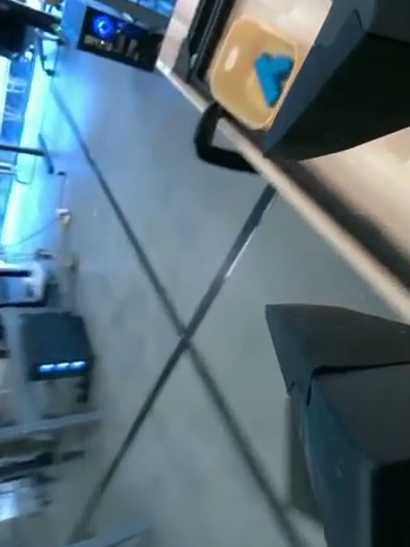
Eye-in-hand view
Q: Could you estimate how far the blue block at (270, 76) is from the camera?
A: ~0.53 m
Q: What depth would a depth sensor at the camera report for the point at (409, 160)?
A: ~0.40 m
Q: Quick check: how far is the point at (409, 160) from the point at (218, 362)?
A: ~1.69 m
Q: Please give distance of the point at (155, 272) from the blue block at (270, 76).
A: ~2.05 m
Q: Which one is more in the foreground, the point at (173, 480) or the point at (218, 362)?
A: the point at (218, 362)
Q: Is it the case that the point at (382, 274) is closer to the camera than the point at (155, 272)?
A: yes
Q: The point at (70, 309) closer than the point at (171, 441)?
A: no
